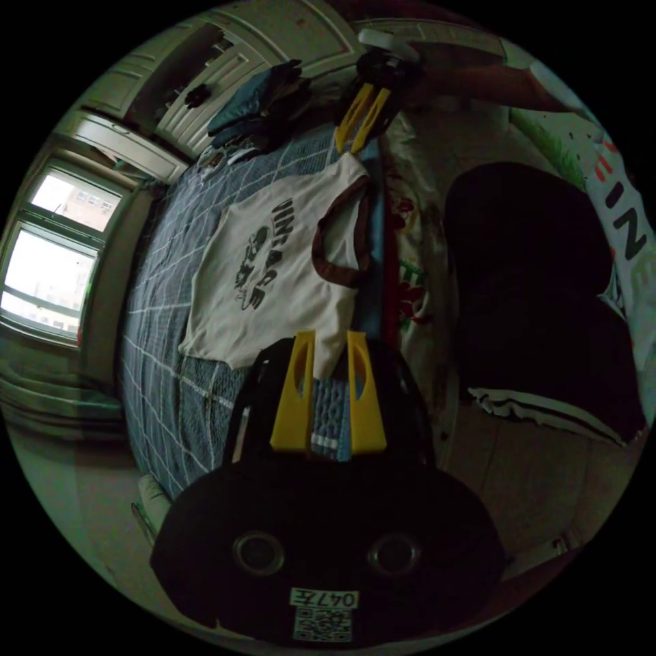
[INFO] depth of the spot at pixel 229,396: 12.3 inches
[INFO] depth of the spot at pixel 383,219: 9.6 inches
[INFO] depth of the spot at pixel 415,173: 10.2 inches
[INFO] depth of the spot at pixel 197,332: 15.7 inches
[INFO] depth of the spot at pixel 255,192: 17.7 inches
